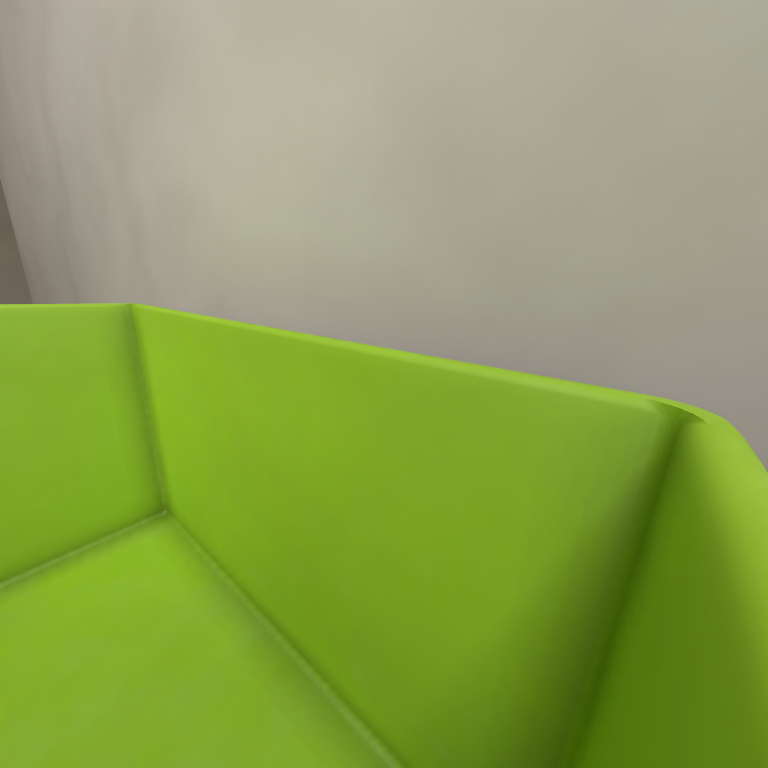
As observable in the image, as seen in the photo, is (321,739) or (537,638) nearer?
(537,638)

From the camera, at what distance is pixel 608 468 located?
5.09 inches

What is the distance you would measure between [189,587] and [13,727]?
0.506 ft

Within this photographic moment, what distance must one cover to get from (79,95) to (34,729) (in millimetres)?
917

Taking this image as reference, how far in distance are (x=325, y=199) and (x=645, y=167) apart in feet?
0.73

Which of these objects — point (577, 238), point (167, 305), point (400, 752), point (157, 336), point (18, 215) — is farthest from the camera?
point (18, 215)

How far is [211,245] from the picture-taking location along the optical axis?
414 mm

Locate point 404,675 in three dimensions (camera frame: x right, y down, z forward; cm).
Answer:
(1.5, 21.2, 23.7)

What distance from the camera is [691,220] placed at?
149 mm

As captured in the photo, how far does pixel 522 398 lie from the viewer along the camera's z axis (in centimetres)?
14.5

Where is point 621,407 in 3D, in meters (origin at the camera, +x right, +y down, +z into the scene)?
(0.090, 0.009, 0.123)

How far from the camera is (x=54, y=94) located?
681mm

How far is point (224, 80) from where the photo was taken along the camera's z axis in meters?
0.33

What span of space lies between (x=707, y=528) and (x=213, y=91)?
1.665ft

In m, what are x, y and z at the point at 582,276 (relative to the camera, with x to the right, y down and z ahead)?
(0.109, -0.059, 0.179)

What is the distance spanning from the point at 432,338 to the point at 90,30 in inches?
30.05

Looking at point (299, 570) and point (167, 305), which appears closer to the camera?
point (299, 570)

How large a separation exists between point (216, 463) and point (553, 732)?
35.7 centimetres

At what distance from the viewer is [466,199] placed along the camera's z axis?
0.21 m

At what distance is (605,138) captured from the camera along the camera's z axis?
162 millimetres

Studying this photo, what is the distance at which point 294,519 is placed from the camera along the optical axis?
0.29 m

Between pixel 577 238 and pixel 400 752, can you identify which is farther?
pixel 400 752

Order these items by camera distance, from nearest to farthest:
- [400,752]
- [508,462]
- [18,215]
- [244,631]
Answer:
[508,462], [400,752], [244,631], [18,215]
